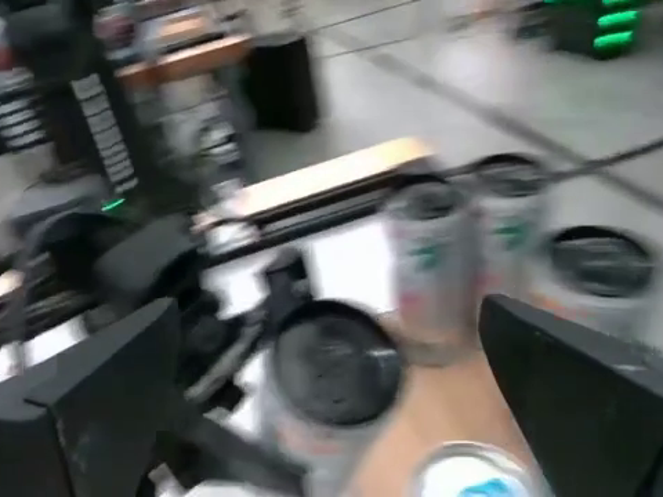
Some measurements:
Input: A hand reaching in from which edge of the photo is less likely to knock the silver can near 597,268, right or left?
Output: left
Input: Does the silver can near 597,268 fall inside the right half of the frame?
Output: yes
